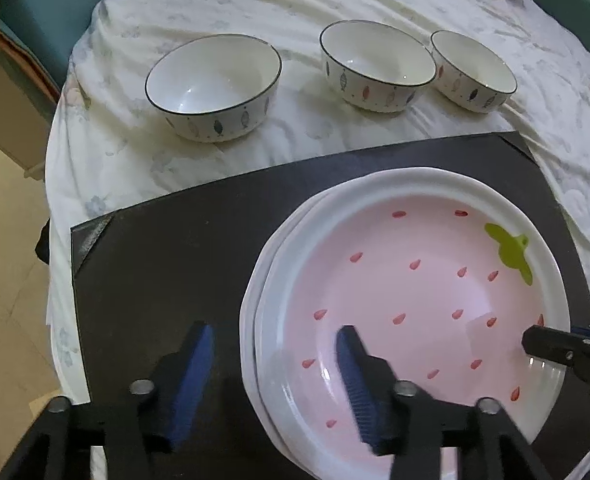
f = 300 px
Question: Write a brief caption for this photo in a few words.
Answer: Strawberry-print plates and bowls on a bed

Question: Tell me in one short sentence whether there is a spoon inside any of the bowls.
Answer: No, all of the bowls are empty.

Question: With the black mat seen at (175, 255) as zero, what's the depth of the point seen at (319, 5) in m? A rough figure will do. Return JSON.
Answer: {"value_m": 0.12}

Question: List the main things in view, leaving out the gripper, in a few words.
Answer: three bowls, stacked pink plates, black board, pale patterned cloth

